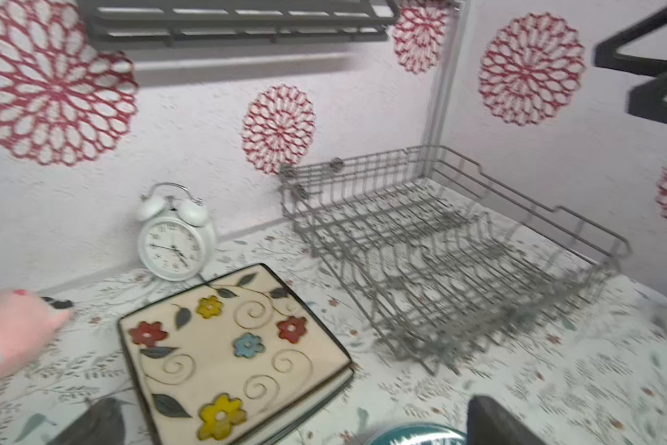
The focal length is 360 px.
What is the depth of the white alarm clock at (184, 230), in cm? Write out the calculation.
Actual size ≈ 11.0 cm
Edges: (140, 232), (215, 230)
Size in pixels = √((215 - 140)² + (232 - 230)²) = 75 px
Distance from the camera = focal length × actual size / size in pixels = 360 × 11.0 / 75 = 52.8 cm
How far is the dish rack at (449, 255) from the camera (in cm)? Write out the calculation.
Actual size ≈ 50.5 cm
Edges: (280, 179), (538, 311)
Size in pixels = √((538 - 280)² + (311 - 179)²) = 290 px
Distance from the camera = focal length × actual size / size in pixels = 360 × 50.5 / 290 = 62.7 cm
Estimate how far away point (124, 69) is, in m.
0.531
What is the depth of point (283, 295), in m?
0.495
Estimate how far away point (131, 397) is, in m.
0.418
